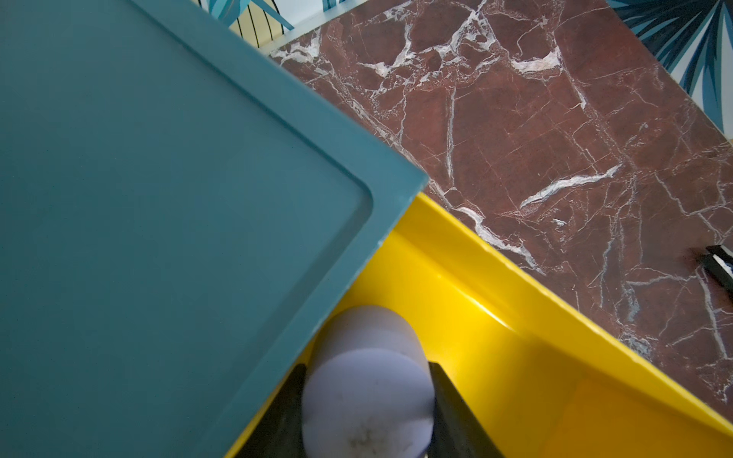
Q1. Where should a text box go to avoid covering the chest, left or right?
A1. right

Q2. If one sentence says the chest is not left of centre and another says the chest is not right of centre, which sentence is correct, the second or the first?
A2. the second

